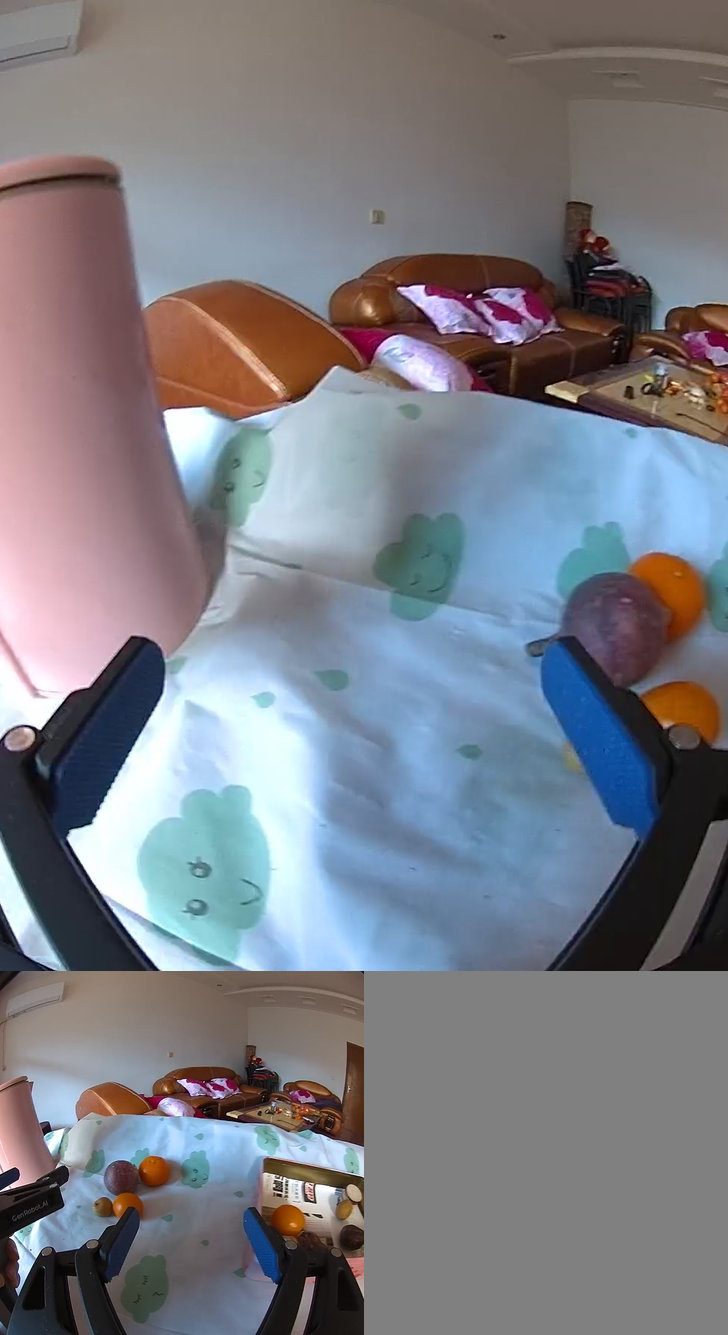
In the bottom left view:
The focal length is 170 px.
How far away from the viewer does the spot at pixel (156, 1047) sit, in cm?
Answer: 233.5 centimeters
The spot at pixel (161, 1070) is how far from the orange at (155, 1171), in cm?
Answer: 271.4 centimeters
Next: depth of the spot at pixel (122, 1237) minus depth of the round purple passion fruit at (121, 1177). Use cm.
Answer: -13.1 centimeters
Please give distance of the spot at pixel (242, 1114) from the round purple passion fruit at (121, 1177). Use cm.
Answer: 157.9 centimeters
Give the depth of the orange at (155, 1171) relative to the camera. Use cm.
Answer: 23.7 centimeters
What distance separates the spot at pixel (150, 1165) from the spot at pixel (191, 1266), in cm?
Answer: 14.6 centimeters
